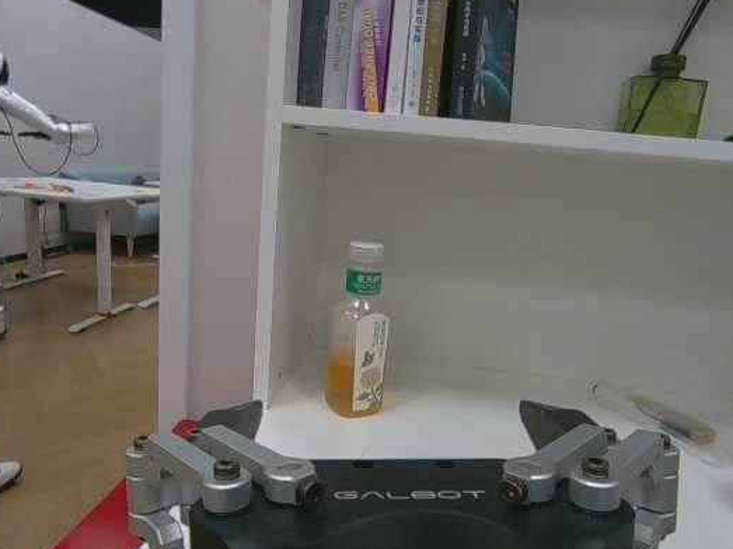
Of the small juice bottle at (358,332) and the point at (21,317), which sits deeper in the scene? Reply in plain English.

The point at (21,317) is the more distant one.

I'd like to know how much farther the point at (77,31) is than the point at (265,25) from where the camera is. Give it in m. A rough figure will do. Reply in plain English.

by 4.1 metres

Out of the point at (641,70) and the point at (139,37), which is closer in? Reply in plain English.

Should be the point at (641,70).

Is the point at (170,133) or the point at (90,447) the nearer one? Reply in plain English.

The point at (170,133) is in front.

